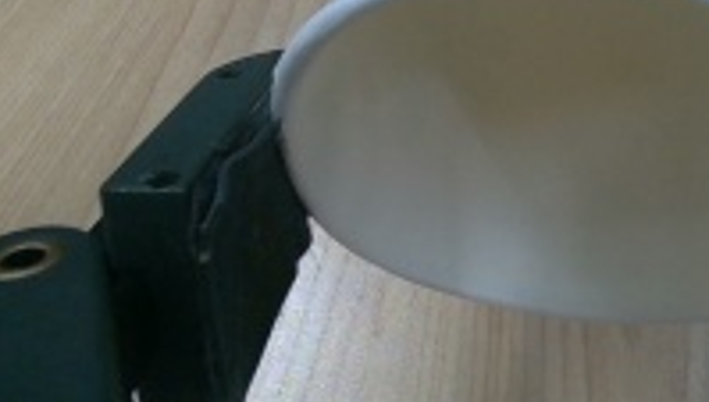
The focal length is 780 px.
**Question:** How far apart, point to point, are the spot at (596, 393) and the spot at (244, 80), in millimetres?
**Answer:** 115

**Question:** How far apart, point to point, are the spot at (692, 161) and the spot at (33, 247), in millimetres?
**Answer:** 59

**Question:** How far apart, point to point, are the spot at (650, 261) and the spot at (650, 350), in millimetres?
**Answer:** 95

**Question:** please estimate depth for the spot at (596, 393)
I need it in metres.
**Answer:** 0.164

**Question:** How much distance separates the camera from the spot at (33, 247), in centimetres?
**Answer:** 7.0

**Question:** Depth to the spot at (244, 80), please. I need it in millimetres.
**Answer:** 85

